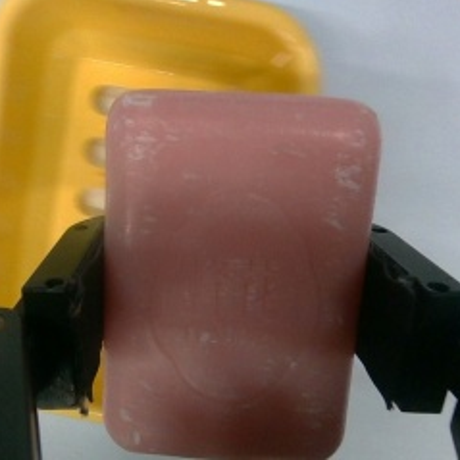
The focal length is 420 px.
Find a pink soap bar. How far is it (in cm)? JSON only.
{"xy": [241, 170], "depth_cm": 6.6}
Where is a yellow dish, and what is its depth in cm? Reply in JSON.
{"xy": [79, 49], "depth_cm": 13.2}
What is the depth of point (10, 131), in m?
0.122
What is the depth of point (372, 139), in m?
0.067
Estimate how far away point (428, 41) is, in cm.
14.2
